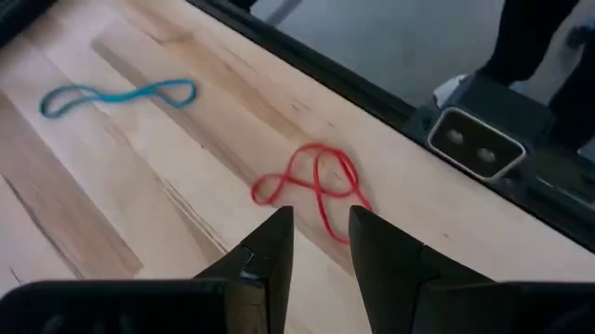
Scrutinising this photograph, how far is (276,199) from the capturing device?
206mm

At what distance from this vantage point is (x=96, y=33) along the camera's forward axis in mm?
304

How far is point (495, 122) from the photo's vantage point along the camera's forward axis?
0.145m

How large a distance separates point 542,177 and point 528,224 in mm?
30

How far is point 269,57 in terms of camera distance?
0.821ft

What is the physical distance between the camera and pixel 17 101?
29.0 cm

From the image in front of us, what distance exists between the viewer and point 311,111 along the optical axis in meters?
0.224

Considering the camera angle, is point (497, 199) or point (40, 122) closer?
point (497, 199)

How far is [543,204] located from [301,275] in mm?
148

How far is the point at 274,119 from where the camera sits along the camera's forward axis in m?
0.228

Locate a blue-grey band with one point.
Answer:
(118, 95)

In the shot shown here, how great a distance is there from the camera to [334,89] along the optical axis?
227mm

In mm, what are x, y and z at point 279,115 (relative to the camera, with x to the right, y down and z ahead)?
(-15, -41, 229)

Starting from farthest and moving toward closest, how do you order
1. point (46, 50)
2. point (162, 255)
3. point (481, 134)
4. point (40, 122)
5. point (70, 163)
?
point (46, 50)
point (40, 122)
point (70, 163)
point (162, 255)
point (481, 134)

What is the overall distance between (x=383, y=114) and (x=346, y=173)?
0.167 feet

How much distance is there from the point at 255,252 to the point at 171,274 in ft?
0.525

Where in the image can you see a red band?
(311,186)

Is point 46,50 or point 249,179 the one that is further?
point 46,50

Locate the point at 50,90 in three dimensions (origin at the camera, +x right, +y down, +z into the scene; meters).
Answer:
(-0.240, -0.077, 0.287)
